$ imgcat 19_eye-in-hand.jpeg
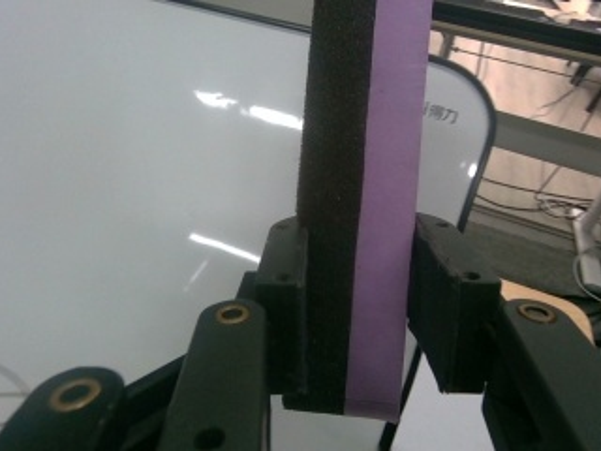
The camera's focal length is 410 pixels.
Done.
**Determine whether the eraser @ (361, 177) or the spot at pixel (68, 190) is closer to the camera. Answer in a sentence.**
The eraser @ (361, 177) is closest.

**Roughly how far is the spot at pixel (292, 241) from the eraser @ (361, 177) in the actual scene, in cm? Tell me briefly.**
~2.2 centimeters

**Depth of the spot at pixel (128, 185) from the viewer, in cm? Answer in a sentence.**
The spot at pixel (128, 185) sits about 20.1 centimeters away.

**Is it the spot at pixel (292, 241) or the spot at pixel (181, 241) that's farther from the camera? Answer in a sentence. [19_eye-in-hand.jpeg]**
The spot at pixel (181, 241), it's more distant.

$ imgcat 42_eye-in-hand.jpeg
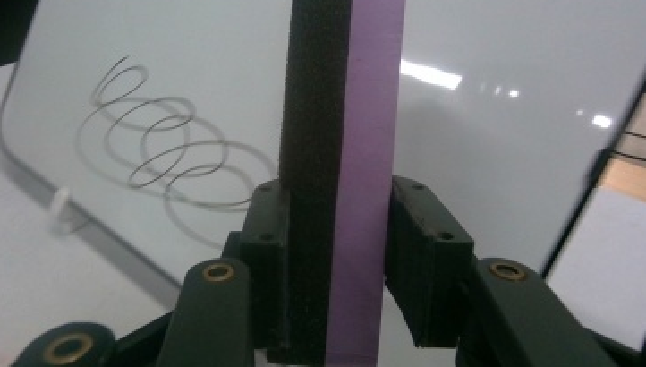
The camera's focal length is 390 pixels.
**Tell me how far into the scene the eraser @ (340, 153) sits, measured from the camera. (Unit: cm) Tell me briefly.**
Looks like 9.6 centimeters.

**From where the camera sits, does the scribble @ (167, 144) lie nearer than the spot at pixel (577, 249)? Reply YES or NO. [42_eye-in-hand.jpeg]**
YES

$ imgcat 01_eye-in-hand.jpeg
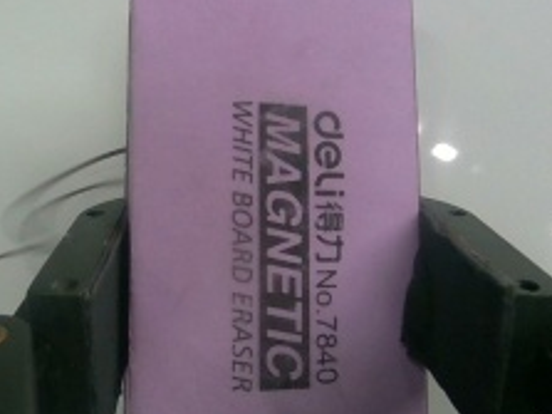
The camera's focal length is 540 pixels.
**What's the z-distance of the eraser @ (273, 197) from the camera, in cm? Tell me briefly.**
Roughly 8.3 centimeters from the viewpoint.

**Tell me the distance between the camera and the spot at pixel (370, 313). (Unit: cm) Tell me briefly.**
Around 8.6 centimeters.

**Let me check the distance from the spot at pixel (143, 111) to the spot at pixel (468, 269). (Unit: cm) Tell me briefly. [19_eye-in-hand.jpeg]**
Around 17.7 centimeters, point to point.

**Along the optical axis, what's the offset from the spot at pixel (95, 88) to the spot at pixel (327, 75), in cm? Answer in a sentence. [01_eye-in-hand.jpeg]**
My estimate is -5.2 centimeters.

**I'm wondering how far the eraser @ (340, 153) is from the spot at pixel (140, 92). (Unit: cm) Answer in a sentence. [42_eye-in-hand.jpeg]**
It's about 20.5 centimeters.

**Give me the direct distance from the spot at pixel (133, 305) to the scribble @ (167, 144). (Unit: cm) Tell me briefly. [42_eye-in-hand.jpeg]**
Just about 10.6 centimeters.

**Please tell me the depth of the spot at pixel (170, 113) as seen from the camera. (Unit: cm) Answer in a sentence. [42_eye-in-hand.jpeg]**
The camera is 23.7 centimeters from the spot at pixel (170, 113).

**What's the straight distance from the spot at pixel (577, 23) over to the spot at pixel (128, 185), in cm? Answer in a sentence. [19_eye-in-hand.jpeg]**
I'd say 116.2 centimeters.

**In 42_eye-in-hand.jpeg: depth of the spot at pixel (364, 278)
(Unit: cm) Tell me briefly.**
Looks like 9.6 centimeters.

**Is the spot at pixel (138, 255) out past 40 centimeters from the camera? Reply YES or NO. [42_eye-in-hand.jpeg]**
NO

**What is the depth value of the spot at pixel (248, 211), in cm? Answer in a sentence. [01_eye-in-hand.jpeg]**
Its depth is about 8.2 centimeters.

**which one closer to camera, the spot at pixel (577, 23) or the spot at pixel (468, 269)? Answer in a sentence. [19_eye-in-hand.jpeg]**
The spot at pixel (468, 269) is the nearer one.

